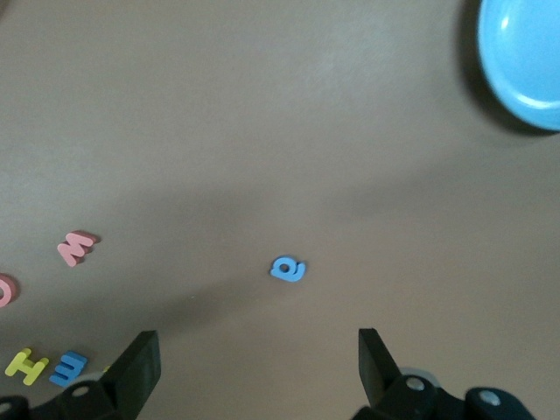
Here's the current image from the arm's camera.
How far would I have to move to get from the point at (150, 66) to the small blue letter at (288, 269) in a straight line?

23.5 centimeters

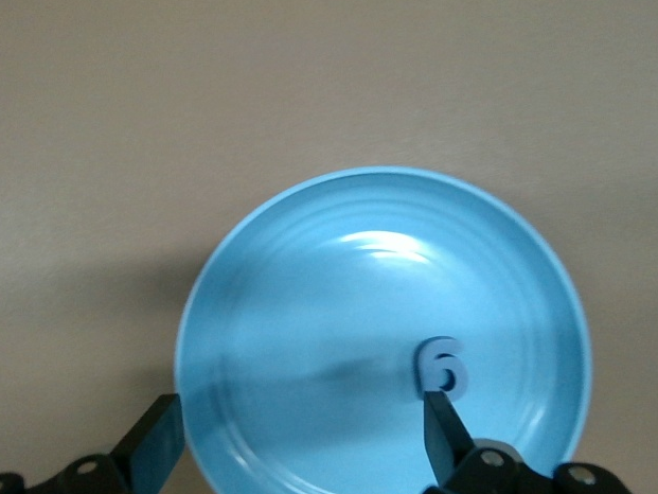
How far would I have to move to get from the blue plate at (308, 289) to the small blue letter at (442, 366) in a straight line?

7.8 centimeters

